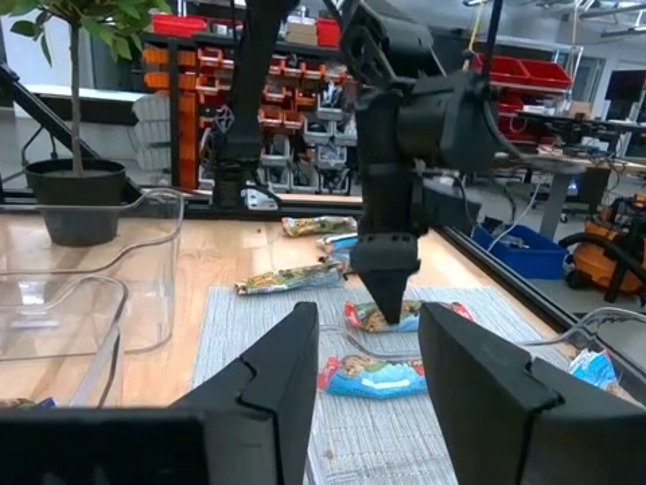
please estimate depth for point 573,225 Roughly 334.8 cm
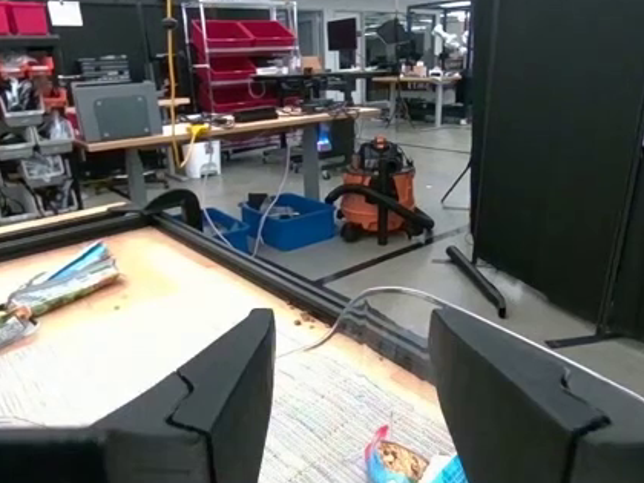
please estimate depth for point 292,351 Roughly 43.0 cm
